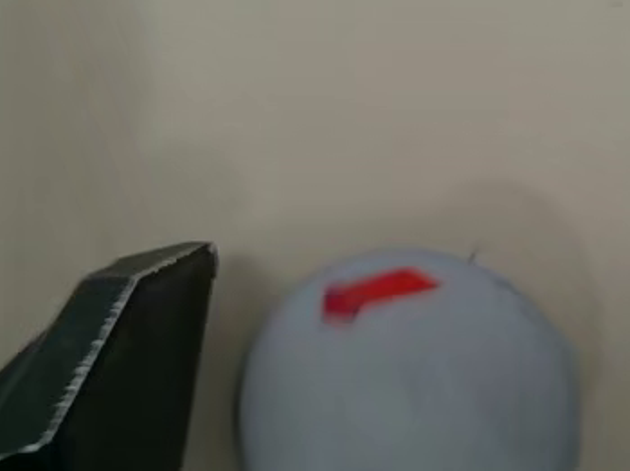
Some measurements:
I'm trying to figure out if the spot at pixel (576, 410) or the spot at pixel (153, 90) is closer to the camera. Which?

the spot at pixel (576, 410)

Which sits in front relative to the camera, the spot at pixel (411, 229) or the spot at pixel (297, 349)?

the spot at pixel (297, 349)

I'm checking: the spot at pixel (252, 328) further than 26 cm from the camera?

no

